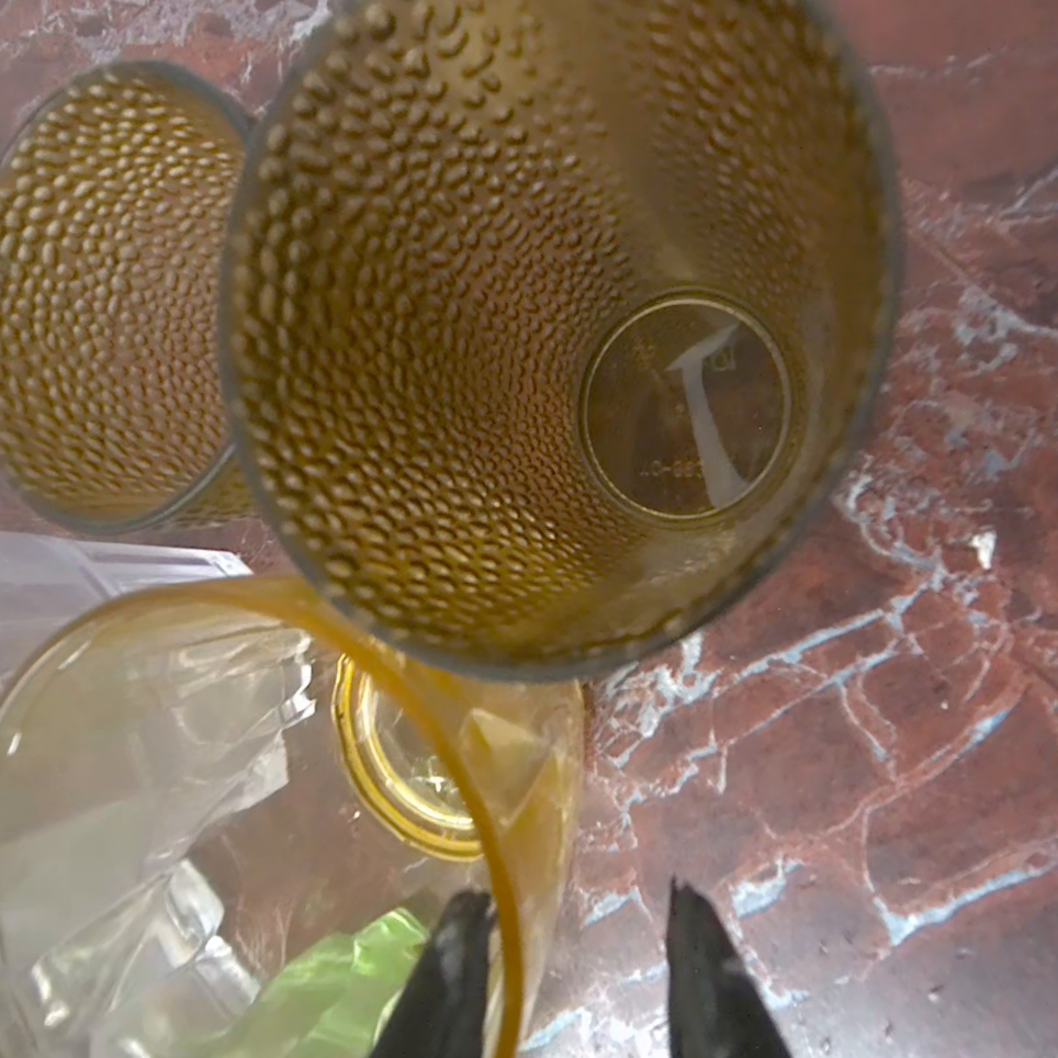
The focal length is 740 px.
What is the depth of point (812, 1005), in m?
0.16
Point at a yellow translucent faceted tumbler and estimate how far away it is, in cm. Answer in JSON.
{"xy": [96, 239], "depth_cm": 14.2}
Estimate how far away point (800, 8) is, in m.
0.07
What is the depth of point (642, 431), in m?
0.17
